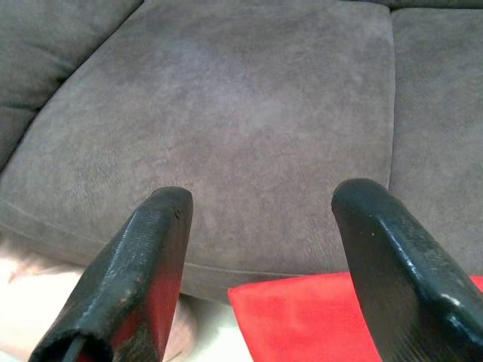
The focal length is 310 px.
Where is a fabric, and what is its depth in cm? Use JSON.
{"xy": [249, 105], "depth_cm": 37.7}
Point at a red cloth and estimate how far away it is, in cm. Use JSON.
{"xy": [306, 318], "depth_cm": 26.2}
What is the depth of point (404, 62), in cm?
43.1
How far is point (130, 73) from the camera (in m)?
0.430
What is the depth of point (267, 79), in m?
0.399
